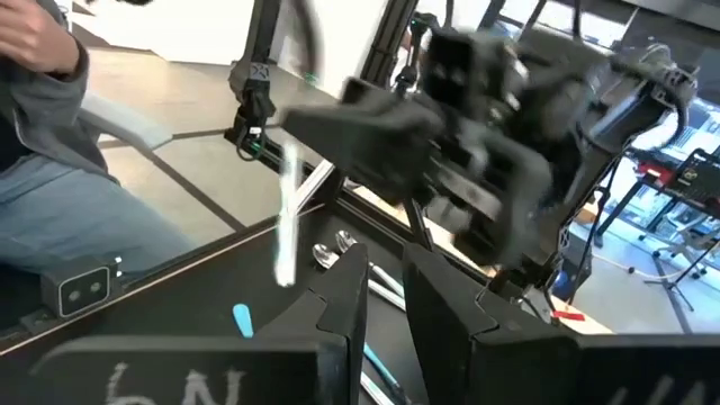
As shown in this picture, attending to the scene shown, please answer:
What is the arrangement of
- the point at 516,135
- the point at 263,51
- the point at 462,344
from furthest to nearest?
1. the point at 263,51
2. the point at 516,135
3. the point at 462,344

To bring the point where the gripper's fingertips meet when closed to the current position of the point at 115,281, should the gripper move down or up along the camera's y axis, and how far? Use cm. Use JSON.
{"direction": "down", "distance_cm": 6.9}

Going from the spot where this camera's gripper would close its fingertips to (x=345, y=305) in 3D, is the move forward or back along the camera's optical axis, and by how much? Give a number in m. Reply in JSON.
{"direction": "back", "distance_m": 0.041}

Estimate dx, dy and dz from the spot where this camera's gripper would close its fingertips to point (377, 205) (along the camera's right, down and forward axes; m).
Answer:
(0.030, -0.004, 0.645)

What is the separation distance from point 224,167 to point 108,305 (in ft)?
7.171

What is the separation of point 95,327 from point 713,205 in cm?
415.2

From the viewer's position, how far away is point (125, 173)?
78.46 inches

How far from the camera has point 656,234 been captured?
11.390ft

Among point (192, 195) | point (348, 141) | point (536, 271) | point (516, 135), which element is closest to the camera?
point (348, 141)

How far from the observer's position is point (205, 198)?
206.3 centimetres

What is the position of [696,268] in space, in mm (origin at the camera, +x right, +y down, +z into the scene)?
(3170, 658, 3369)

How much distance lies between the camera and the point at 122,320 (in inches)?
14.38

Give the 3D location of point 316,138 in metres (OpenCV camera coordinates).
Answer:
(-0.022, -0.032, 0.198)

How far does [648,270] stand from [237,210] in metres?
3.596

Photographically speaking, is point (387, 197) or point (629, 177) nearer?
point (387, 197)

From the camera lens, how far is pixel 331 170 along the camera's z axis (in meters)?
0.668

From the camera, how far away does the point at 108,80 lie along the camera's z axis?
2.979 m

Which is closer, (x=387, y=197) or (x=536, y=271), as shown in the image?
(x=387, y=197)

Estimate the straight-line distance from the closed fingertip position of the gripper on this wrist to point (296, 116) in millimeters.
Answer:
112

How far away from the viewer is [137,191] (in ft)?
6.231

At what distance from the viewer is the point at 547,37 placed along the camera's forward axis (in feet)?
0.809

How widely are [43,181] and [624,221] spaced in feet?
14.353

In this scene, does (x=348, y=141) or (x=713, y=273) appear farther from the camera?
(x=713, y=273)

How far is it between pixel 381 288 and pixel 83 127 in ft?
2.494

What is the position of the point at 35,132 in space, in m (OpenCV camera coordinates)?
(-0.572, -0.117, 0.641)

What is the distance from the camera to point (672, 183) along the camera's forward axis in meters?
3.132

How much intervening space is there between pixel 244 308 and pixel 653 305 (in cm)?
346.1
